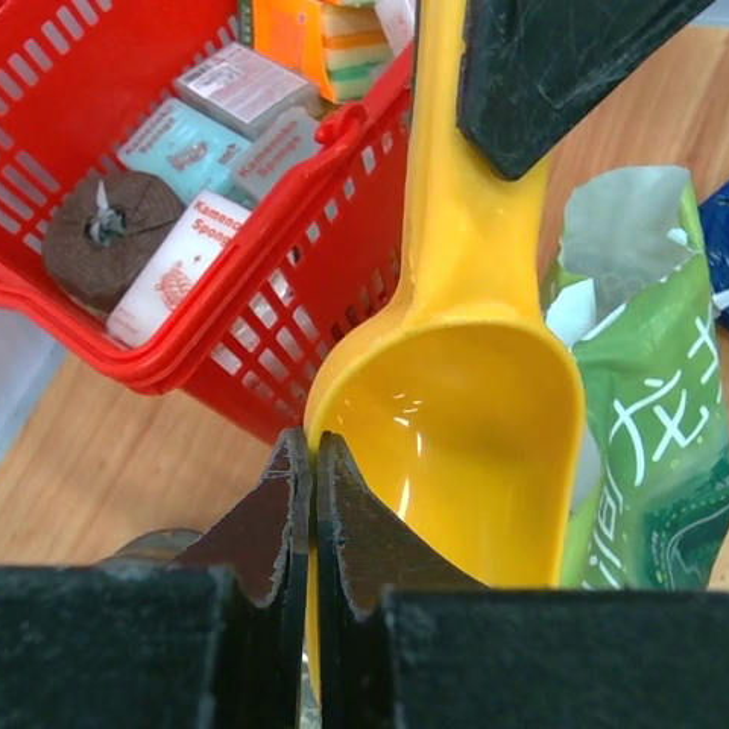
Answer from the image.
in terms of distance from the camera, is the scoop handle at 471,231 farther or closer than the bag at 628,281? closer
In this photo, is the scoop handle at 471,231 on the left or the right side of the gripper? right
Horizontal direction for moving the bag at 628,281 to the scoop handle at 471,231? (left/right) left
